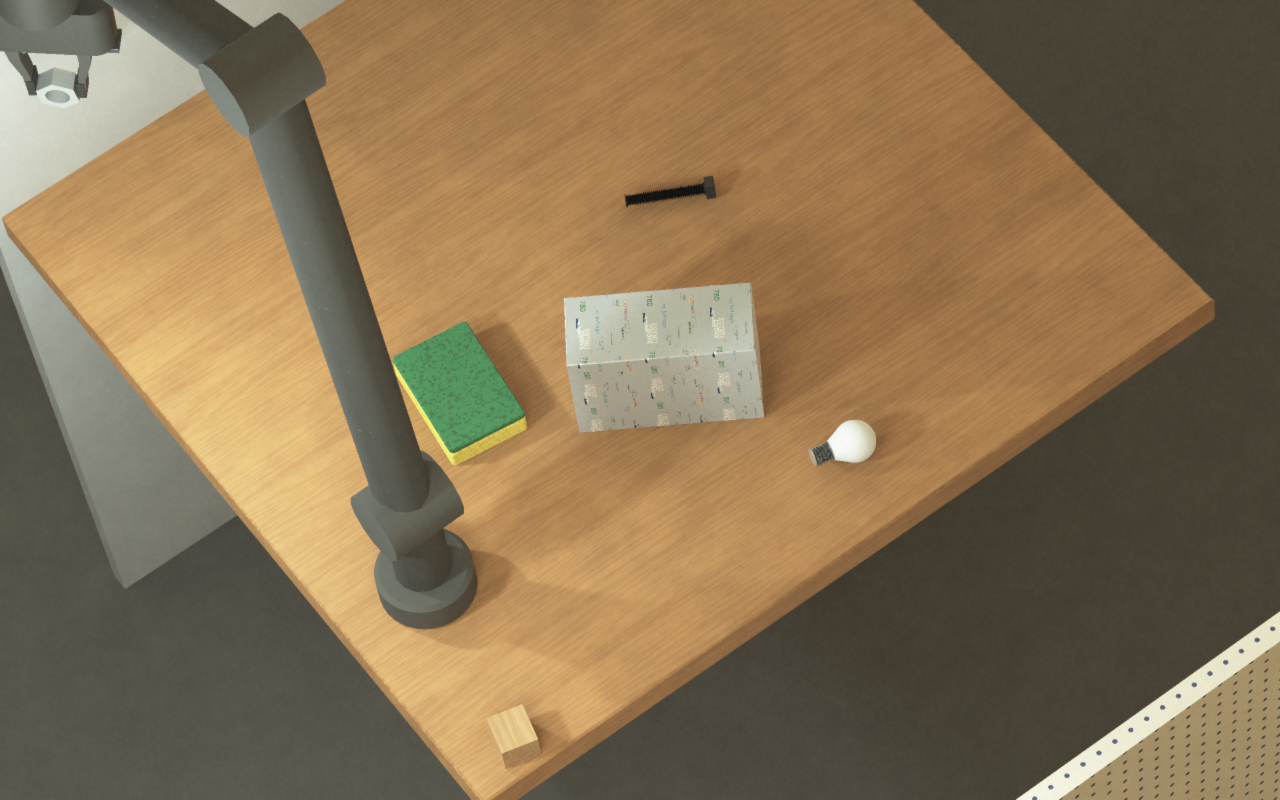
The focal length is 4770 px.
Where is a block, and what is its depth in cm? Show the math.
Position in the image: (514, 736)
Opposite edges: (504, 711), (524, 761)
Size in pixels = sqrt((524 - 504)^2 + (761 - 711)^2) = 54 px
True size ≈ 4.3 cm
Distance from the camera = focal length * true size / size in pixels = 4770 * 4.3 / 54 = 379.8 cm
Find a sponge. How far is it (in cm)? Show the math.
Position in the image: (460, 393)
Opposite edges: (422, 416), (497, 370)
Size in pixels = sqrt((497 - 422)^2 + (416 - 370)^2) = 88 px
True size ≈ 7.4 cm
Distance from the camera = focal length * true size / size in pixels = 4770 * 7.4 / 88 = 401.1 cm
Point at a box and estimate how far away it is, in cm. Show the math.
Position in the image: (663, 357)
Opposite edges: (567, 365), (759, 349)
Size in pixels = sqrt((759 - 567)^2 + (365 - 349)^2) = 193 px
True size ≈ 15.6 cm
Distance from the camera = focal length * true size / size in pixels = 4770 * 15.6 / 193 = 385.6 cm
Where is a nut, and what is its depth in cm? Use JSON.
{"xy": [57, 88], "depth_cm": 393.1}
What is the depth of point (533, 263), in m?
4.053
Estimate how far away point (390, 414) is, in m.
3.656
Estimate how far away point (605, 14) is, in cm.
418.7
